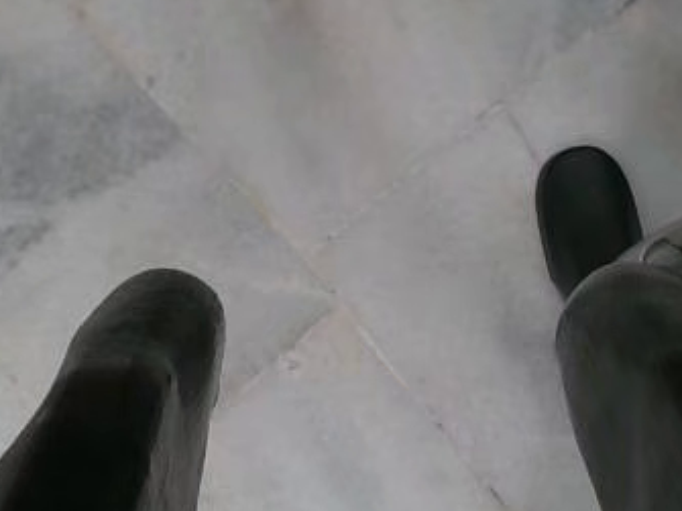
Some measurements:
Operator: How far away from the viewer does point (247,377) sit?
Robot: 64.2 cm
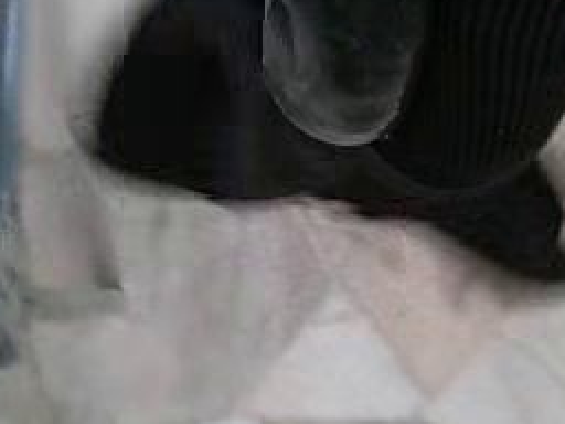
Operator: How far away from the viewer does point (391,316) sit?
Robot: 85.9 cm
